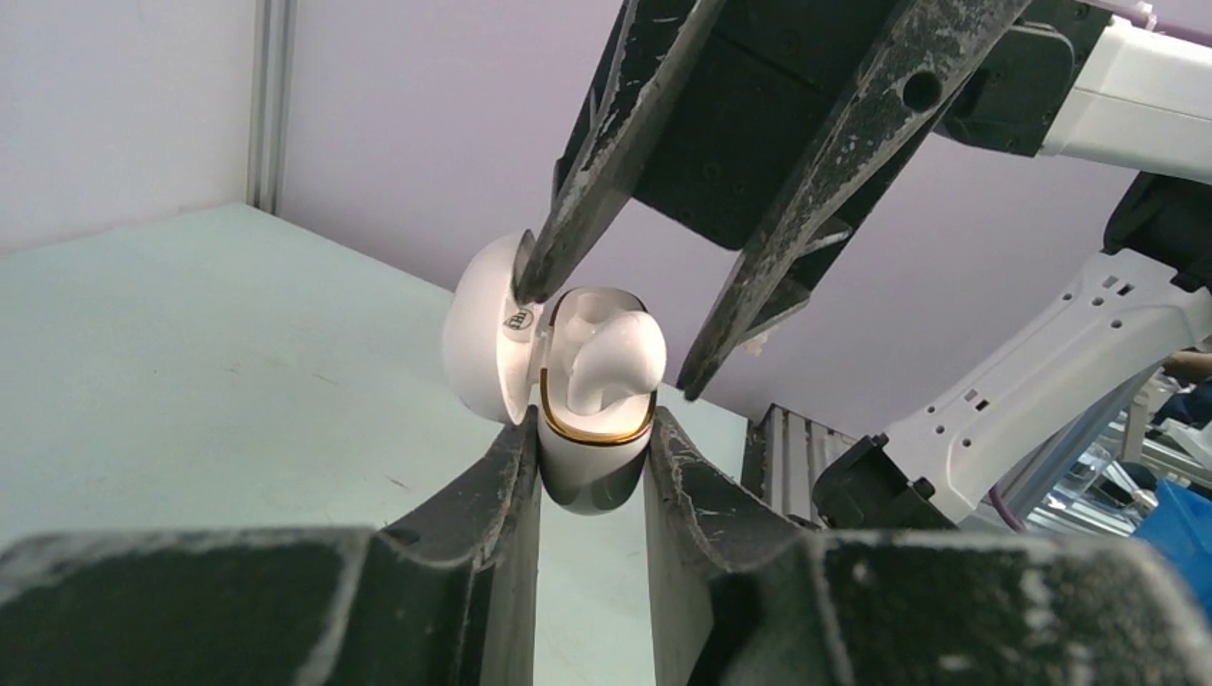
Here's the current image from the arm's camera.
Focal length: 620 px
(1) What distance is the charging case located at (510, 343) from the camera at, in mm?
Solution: approx. 109 millimetres
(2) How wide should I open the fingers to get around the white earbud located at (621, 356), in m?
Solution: approx. 0.018 metres
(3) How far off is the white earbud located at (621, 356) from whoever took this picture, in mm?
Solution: approx. 104 millimetres
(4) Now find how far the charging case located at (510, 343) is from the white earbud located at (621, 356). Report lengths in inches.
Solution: approx. 0.8 inches
